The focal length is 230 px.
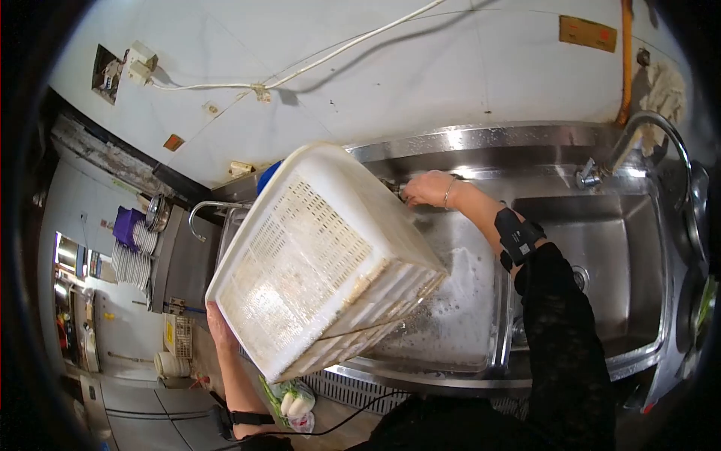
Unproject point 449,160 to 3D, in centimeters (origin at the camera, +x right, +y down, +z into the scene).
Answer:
(21.8, -18.0, 62.3)

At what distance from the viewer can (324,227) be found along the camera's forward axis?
0.285 m

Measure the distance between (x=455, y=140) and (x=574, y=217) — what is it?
582 millimetres

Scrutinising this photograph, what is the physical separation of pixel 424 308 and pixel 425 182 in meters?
0.354

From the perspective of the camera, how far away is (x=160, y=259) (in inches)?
28.31

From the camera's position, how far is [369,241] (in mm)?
262

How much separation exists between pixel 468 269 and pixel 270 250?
499mm

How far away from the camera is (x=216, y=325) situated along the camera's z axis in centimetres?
36.2

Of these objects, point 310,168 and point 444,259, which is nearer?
point 310,168

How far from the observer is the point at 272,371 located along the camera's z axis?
0.291m

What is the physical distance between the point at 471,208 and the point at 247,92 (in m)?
0.560

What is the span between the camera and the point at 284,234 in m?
0.308

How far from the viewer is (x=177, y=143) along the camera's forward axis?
60.9cm

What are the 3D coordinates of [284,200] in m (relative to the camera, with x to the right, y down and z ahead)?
(-0.127, -0.033, 0.317)

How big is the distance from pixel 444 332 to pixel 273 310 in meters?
0.447

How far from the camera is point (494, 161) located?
2.026 ft

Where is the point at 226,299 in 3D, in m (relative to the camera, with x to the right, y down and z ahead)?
(-0.271, 0.140, 0.348)

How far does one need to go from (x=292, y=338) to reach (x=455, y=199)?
0.350 meters

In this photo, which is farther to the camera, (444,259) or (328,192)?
(444,259)

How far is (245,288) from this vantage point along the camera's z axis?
0.326 m
